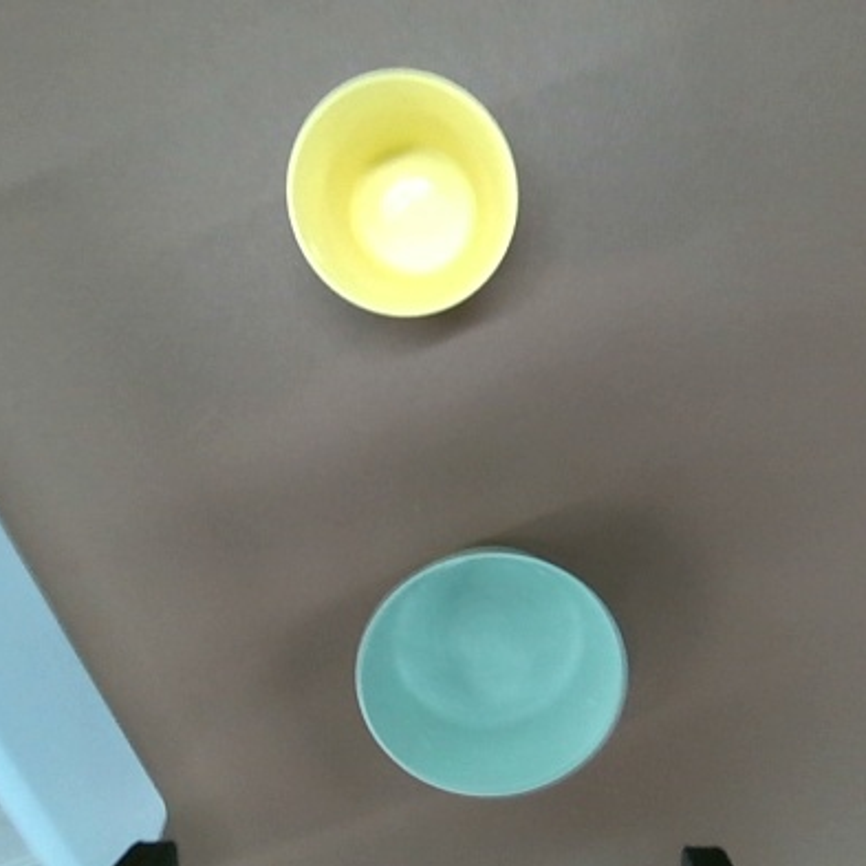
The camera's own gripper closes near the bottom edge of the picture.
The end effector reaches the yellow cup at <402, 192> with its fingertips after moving two centimetres to the left, eighteen centimetres up and nineteen centimetres forward.
